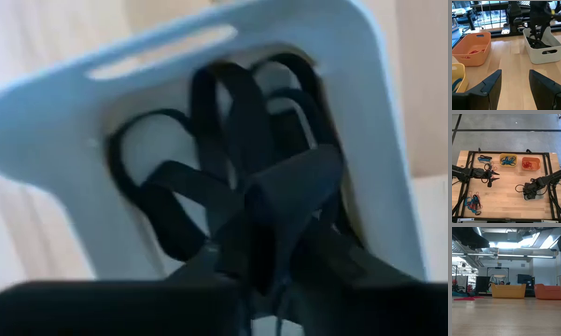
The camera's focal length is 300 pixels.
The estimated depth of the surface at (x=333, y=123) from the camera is 17 centimeters.
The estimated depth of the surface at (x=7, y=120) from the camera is 12 centimeters.
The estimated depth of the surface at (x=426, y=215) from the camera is 18 centimeters.
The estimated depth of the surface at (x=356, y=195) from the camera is 18 centimeters.
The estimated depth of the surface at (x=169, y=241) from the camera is 19 centimeters.
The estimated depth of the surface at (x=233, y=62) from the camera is 16 centimeters.
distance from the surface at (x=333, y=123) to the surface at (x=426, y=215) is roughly 8 centimeters
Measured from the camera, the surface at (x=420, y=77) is 16 centimeters away.
